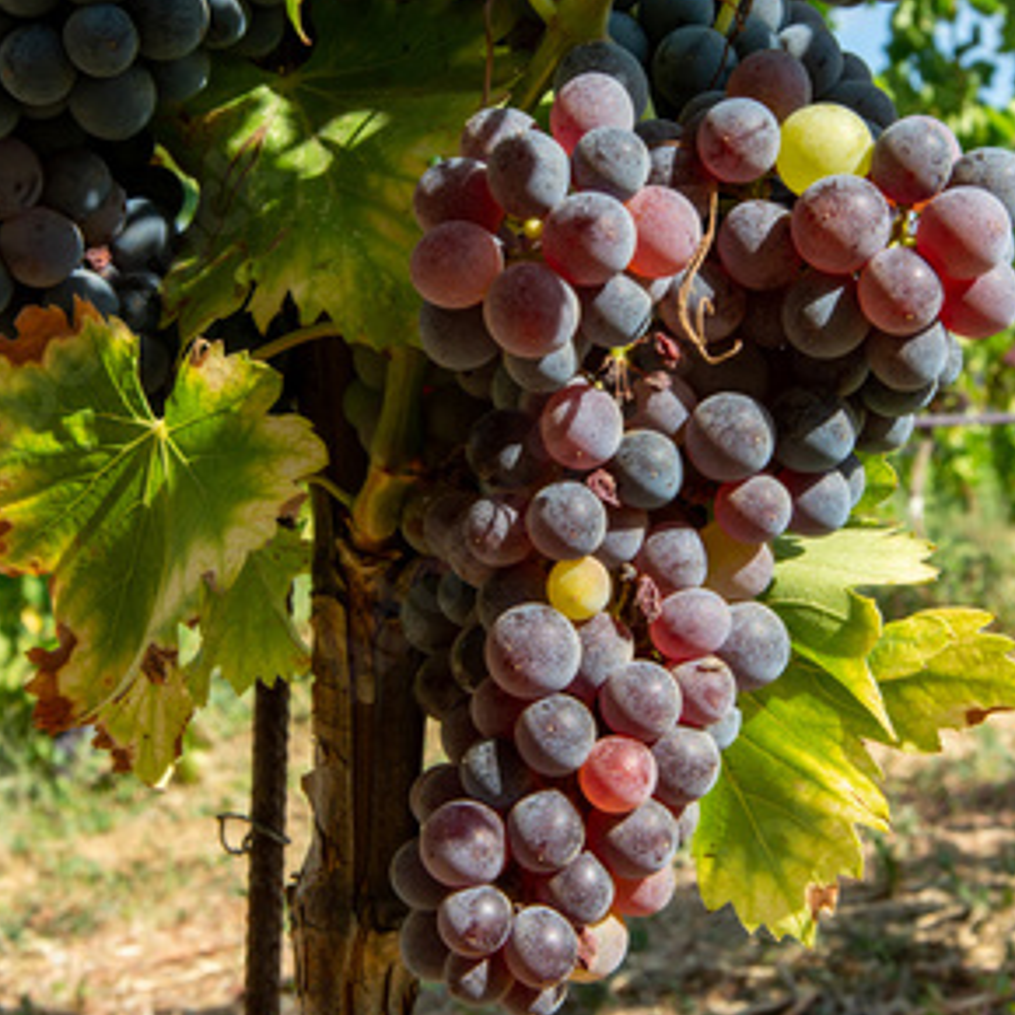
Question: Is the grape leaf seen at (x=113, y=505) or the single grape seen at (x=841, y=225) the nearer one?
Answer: single grape

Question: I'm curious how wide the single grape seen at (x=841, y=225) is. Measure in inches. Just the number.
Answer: 0.7

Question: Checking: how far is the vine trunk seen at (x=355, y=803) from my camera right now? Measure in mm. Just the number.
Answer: 509

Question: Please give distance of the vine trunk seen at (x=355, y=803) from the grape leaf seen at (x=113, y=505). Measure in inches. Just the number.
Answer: 4.1

